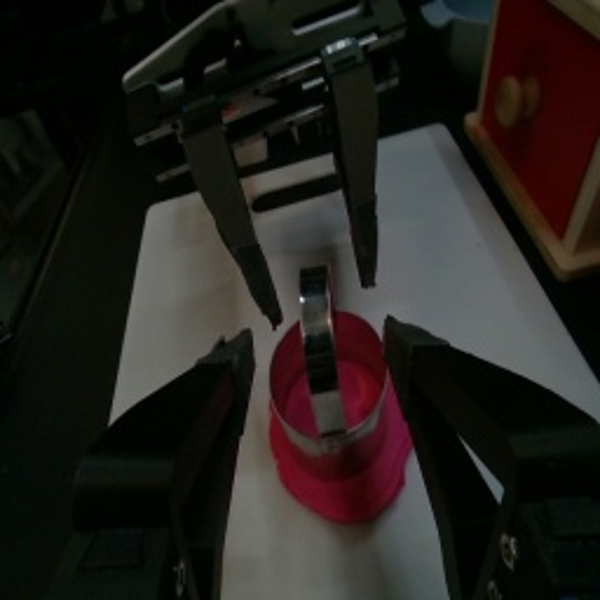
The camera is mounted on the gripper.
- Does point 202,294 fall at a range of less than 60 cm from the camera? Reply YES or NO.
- YES
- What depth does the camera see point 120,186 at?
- 37.7 cm
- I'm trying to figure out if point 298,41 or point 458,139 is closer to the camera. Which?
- point 298,41
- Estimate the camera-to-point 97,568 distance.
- 6.6 cm
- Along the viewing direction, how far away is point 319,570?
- 17.5 cm
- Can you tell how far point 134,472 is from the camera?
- 7.1 cm
